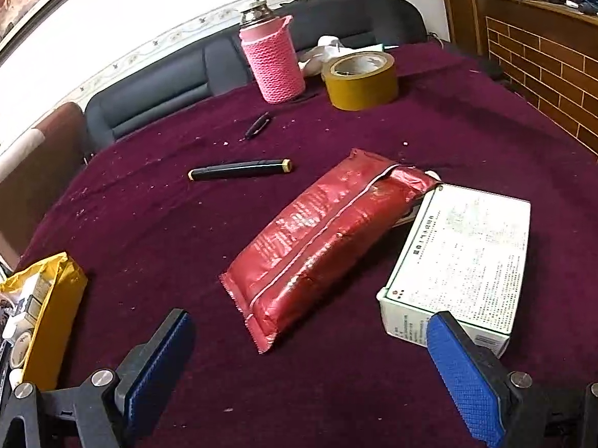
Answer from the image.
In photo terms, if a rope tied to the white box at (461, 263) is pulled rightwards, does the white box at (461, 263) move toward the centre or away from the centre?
away from the centre

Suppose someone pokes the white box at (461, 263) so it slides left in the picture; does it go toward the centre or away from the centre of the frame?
toward the centre

